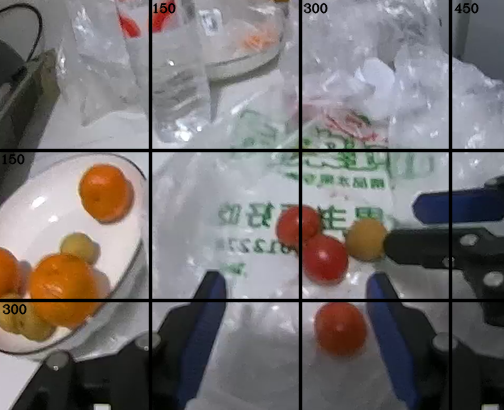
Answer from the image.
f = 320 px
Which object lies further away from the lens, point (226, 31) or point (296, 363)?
Farther: point (226, 31)
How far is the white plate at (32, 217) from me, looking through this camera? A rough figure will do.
Approximately 240 millimetres.
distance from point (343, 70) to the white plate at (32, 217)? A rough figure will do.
Best guess: 299 millimetres.
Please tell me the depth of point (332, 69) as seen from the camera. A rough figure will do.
Point (332, 69) sits about 252 millimetres away.
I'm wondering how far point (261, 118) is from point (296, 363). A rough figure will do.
It comes to 187 millimetres.
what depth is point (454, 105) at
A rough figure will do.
Roughly 236 millimetres.
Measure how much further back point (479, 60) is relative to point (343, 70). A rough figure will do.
Around 232 millimetres deeper.
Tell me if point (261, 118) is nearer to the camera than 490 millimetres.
Yes
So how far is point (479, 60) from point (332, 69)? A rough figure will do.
470 millimetres or so.
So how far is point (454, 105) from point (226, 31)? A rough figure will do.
The distance is about 264 millimetres.
